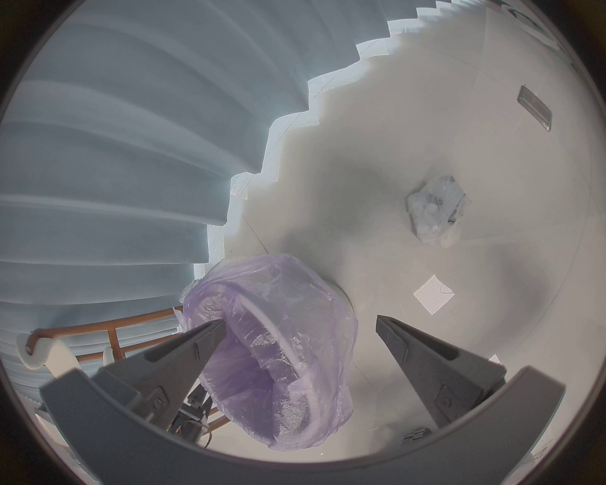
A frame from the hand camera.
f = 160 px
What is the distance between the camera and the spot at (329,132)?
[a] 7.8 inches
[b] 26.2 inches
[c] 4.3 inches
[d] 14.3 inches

d

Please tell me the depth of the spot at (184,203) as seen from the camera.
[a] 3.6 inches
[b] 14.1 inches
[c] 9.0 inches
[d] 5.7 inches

b

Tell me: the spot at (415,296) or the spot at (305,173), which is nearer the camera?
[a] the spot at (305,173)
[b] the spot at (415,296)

b

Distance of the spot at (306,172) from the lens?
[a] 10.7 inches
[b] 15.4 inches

b

